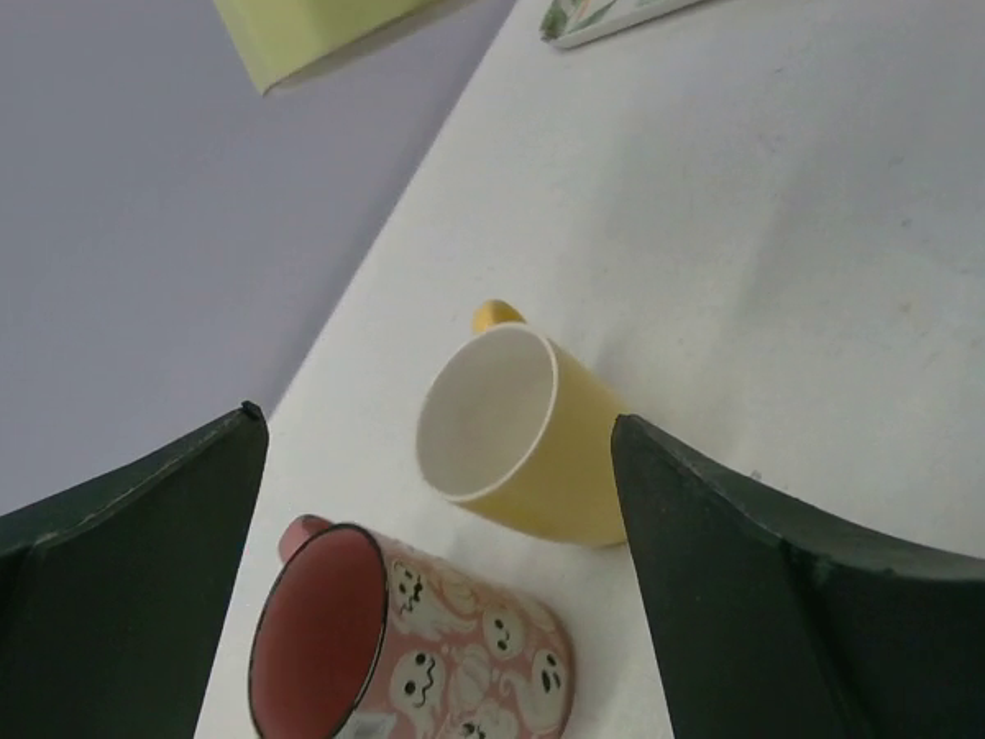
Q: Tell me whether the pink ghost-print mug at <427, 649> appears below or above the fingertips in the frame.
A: below
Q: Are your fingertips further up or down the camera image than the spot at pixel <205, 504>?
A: up
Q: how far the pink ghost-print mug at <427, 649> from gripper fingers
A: roughly 4.8in
